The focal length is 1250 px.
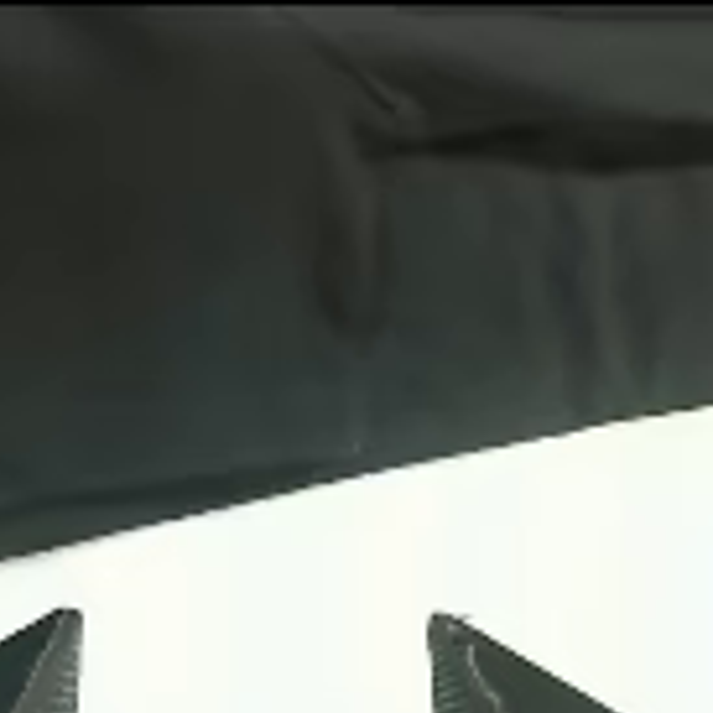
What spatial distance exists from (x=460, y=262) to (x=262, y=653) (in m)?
0.117

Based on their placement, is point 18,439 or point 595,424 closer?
point 18,439

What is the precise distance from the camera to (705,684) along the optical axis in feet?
1.401

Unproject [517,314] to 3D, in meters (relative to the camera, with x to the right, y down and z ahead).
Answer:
(0.045, -0.011, 0.354)

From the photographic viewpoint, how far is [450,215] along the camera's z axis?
0.342 m

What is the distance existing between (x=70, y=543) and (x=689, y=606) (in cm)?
22.8

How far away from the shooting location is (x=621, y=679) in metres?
0.403

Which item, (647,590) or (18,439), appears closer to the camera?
(18,439)

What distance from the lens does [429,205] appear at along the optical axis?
1.111ft

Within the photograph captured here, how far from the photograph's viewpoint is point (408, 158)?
1.108 ft

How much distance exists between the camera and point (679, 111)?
0.386m

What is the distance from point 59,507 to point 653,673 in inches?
8.61

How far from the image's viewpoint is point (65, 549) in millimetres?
291

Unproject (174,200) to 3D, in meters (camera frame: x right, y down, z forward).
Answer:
(-0.043, -0.037, 0.296)

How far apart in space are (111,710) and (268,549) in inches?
2.30

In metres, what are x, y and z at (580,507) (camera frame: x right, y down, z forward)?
(0.070, 0.047, 0.394)

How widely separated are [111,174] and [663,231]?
171 millimetres

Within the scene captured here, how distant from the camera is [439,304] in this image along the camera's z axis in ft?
1.114

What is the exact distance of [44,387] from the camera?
27.9cm

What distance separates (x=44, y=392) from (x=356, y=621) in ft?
0.374
